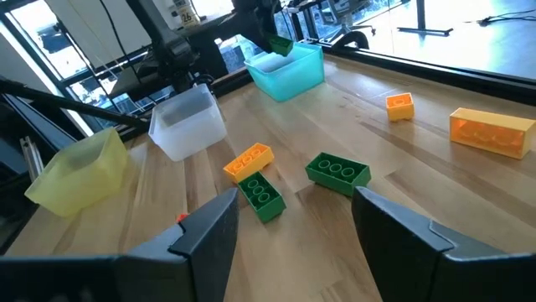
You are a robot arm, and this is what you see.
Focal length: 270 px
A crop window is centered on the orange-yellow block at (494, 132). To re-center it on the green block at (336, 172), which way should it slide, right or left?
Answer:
Left.
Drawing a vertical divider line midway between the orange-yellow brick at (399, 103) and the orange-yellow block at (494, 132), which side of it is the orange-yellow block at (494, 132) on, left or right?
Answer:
Right.
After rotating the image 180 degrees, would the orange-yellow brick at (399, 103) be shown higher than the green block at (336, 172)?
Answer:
No.
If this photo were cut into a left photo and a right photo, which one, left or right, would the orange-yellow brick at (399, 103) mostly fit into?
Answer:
Right.
